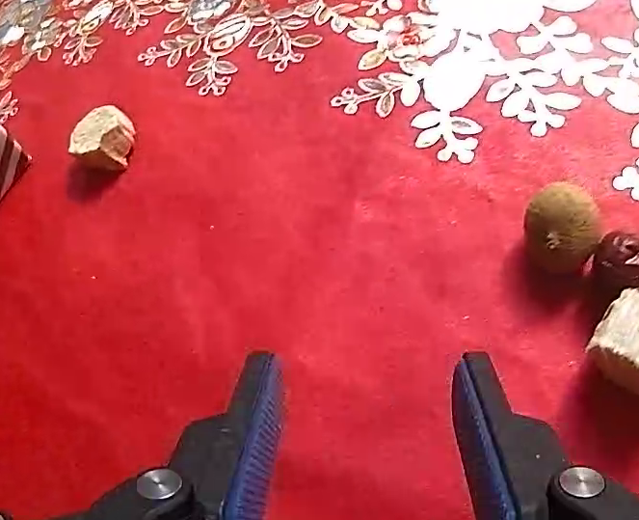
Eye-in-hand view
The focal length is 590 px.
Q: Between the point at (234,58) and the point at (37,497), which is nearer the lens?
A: The point at (37,497).
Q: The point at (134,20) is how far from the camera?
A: ~27.8 cm.
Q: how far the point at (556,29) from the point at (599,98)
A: ~3.8 cm.
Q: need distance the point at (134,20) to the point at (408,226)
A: ~18.9 cm.
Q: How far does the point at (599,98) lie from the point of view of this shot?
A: ~19.1 cm.
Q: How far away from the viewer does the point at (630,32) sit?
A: ~19.9 cm.
